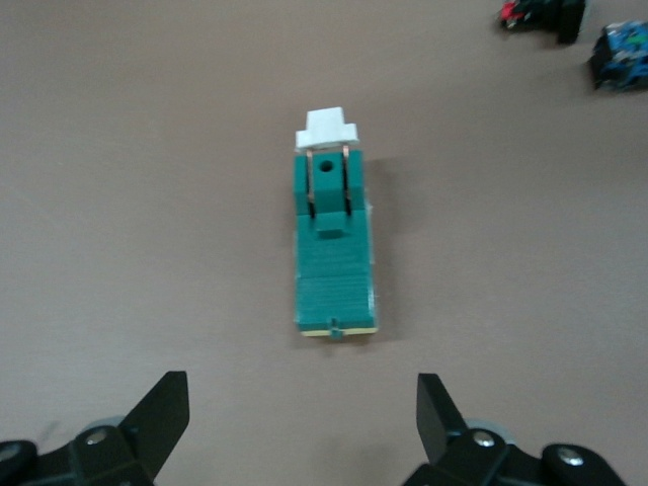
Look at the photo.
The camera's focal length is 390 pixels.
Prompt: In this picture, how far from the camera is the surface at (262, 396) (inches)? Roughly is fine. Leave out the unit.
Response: 9

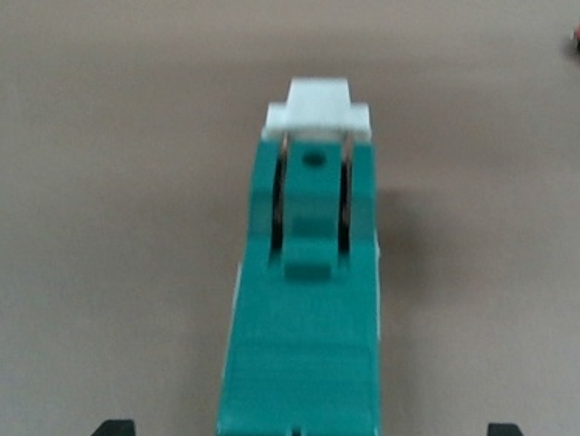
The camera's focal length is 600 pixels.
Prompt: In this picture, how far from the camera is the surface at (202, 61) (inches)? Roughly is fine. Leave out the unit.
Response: 13

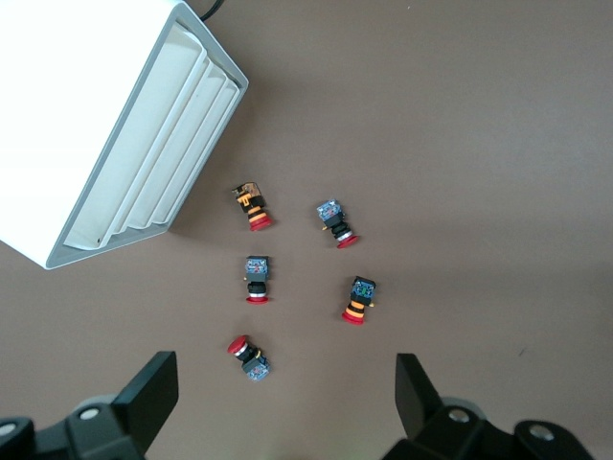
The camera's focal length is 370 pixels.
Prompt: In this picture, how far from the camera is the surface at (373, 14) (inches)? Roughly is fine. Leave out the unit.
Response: 23

